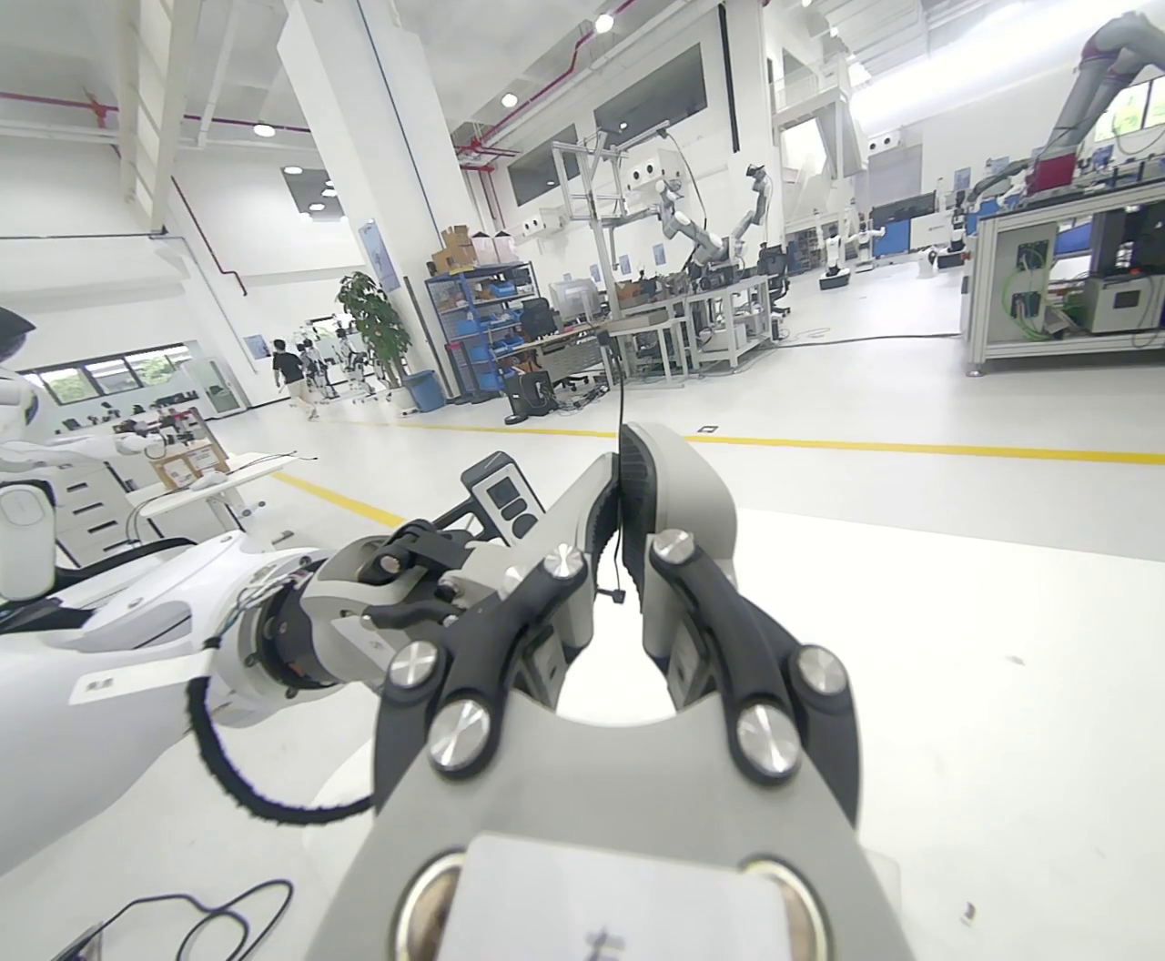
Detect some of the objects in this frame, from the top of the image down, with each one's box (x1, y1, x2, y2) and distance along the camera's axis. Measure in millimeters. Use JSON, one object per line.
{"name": "cardboard box", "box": [441, 225, 472, 248], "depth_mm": 4793}
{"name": "cardboard box", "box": [493, 232, 520, 264], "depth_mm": 5132}
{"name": "cardboard box", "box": [471, 233, 500, 265], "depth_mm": 4965}
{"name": "blue metal shelf", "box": [426, 262, 540, 395], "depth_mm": 5076}
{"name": "green potted plant", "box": [336, 271, 411, 387], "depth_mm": 5042}
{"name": "computer monitor", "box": [551, 278, 600, 320], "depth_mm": 4452}
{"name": "cardboard box", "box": [616, 281, 642, 302], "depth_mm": 4565}
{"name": "blue trash bin", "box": [404, 369, 445, 412], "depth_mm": 5206}
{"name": "cardboard box", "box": [154, 440, 228, 490], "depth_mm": 2056}

